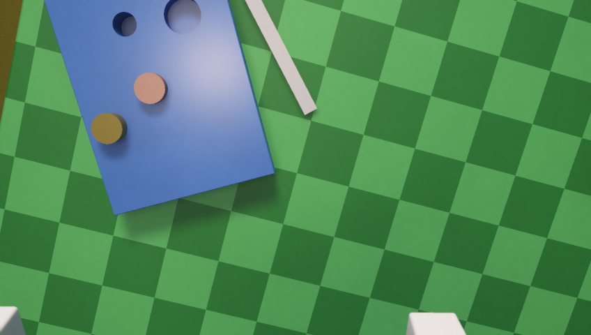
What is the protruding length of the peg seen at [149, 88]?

0.8cm

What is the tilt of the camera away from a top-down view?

9°

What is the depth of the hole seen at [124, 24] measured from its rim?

1.9cm

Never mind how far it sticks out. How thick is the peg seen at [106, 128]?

2.0cm

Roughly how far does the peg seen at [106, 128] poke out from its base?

1.1cm

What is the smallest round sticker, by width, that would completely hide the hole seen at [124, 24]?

1.6cm

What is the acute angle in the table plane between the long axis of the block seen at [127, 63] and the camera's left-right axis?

75°

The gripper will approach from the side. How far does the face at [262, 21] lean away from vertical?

89°

